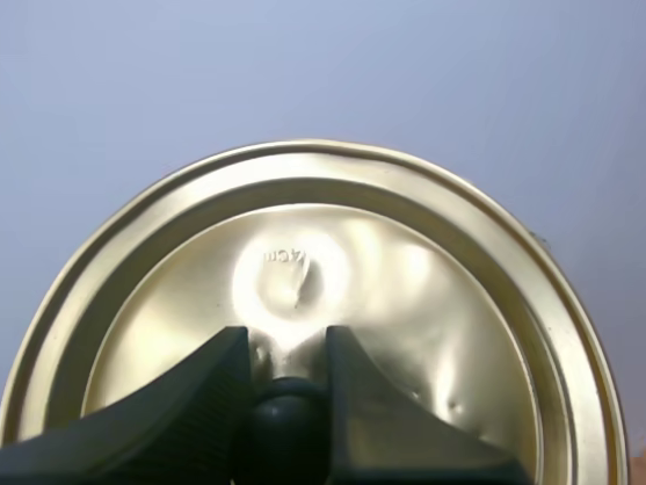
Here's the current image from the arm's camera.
**Question:** am i right that the spot at pixel column 392, row 46 is further from camera than the spot at pixel column 500, row 289
Answer in JSON.
**Answer:** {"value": true}

**Question:** Is the spot at pixel column 643, row 319 less than 34 cm from the camera? Answer in JSON.
**Answer:** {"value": false}

**Question:** What's the range from the camera to the spot at pixel column 585, row 404? I need it in cm. No need to be exact. Answer in JSON.
**Answer:** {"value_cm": 12}

**Question:** Say which is nearer to the lens: the spot at pixel column 550, row 246 or the spot at pixel column 575, row 379. Answer in JSON.
**Answer:** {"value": "spot at pixel column 575, row 379"}

